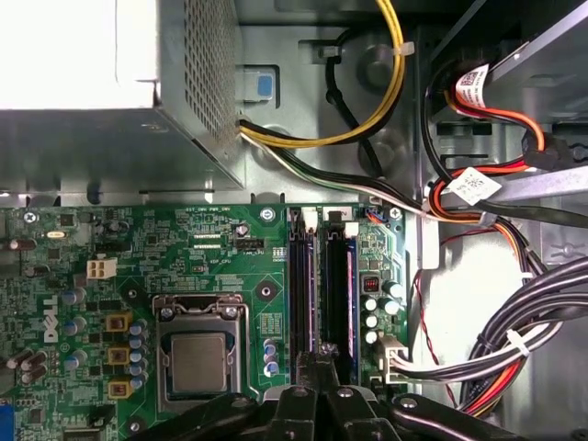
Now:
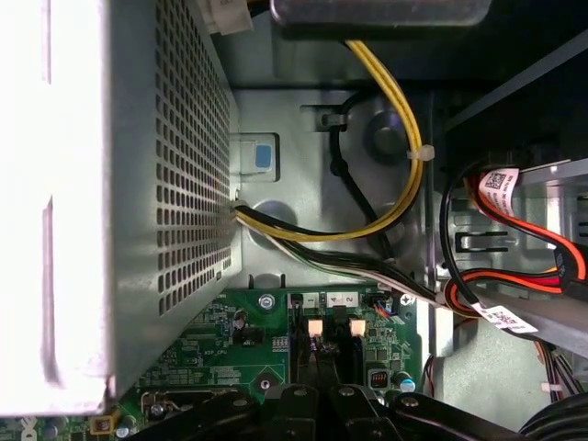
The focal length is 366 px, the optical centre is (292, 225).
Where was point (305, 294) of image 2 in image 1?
[303, 207]
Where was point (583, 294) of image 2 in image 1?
[542, 162]
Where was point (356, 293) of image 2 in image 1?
[349, 208]
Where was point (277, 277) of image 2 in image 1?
[277, 195]
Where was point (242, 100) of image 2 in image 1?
[246, 35]
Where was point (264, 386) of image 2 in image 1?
[264, 293]
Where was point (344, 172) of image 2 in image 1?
[339, 100]
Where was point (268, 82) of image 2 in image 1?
[269, 17]
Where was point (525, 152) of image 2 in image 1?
[495, 49]
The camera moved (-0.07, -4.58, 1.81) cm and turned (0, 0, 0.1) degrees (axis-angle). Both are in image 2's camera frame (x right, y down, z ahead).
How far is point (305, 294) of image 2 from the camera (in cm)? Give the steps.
Match in image 1: (303, 207)
Lens distortion: small
Without the rotation = (303, 207) rotated by (0, 0, -0.1) degrees = (303, 207)
Disparity in y = 207 − 294 = -87 px
Pixels from centre = 207 − 225 = -18 px
Depth = (focal length × move down − pixels from centre × move ahead) ÷ disparity = (366 × (-4.58) − (-18) × 1.81) ÷ (-87) = (-1676.28 − (-32.58)) ÷ (-87) = -1643.7 ÷ (-87) = 18.9 cm
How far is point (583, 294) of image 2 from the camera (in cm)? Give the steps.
Match in image 1: (542, 162)
Lens distortion: small
Without the rotation = (542, 162) rotated by (0, 0, -0.1) degrees = (542, 162)
Disparity in y = 162 − 294 = -132 px
Pixels from centre = 162 − 225 = -63 px
Depth = (focal length × move down − pixels from centre × move ahead) ÷ disparity = (366 × (-4.58) − (-63) × 1.81) ÷ (-132) = (-1676.28 − (-114.03)) ÷ (-132) = -1562.25 ÷ (-132) = 11.8 cm
